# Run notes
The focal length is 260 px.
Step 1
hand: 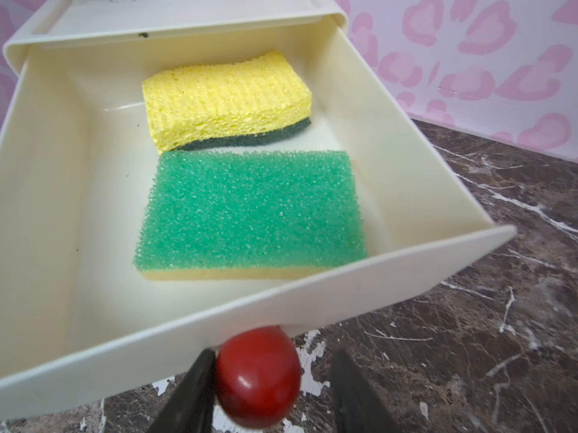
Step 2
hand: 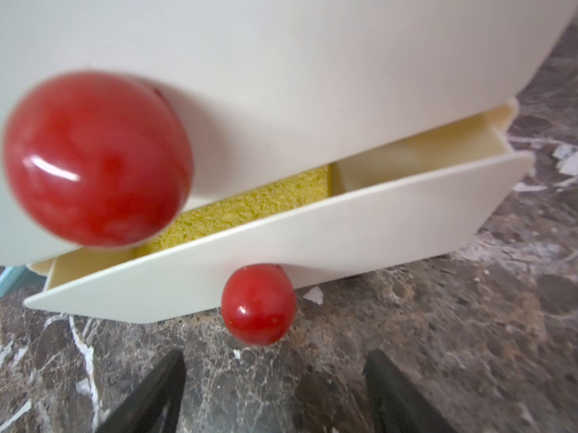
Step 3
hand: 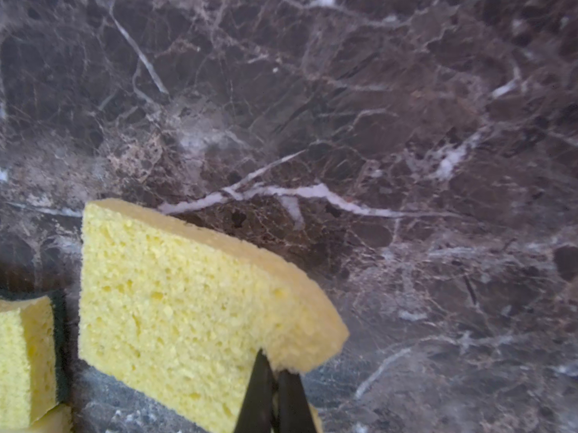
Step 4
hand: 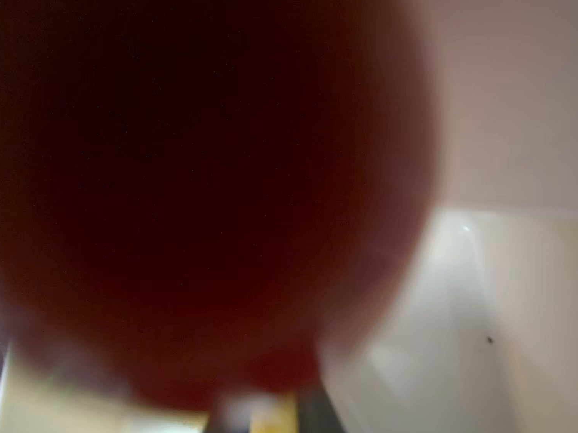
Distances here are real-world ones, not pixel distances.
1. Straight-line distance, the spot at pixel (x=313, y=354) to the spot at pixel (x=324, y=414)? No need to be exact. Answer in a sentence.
The distance is about 2 cm.
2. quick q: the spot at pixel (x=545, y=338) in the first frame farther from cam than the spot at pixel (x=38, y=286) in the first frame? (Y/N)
Y
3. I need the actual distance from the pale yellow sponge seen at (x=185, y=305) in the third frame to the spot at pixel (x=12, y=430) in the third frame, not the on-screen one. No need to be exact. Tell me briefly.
About 15 cm, straight-line.
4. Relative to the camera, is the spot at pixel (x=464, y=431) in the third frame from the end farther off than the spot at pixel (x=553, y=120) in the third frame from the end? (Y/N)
N
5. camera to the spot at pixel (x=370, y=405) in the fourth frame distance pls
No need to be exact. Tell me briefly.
Approximately 8 cm.
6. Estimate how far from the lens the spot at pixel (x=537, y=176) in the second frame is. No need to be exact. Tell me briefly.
About 14 cm from the camera.
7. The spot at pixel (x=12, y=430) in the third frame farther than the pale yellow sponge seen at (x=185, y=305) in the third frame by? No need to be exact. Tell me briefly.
4 cm, approximately.
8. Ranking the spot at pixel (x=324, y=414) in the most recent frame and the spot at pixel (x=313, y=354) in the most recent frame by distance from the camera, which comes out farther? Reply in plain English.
Looks like the spot at pixel (x=313, y=354) in the most recent frame.
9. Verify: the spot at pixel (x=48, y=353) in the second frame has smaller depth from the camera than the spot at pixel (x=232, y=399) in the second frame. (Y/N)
N
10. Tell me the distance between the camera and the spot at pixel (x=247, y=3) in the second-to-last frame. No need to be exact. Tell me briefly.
About 13 cm from the camera.
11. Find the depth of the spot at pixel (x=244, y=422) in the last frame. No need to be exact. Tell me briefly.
6 cm, roughly.
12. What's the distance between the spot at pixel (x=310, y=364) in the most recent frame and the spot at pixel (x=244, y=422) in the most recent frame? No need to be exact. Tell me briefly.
Estimated: 3 cm.
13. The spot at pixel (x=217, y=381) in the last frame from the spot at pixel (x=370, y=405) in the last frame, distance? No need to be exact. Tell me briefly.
About 5 cm, straight-line.
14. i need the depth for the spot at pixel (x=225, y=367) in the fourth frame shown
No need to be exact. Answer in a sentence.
I'd estimate 8 cm.
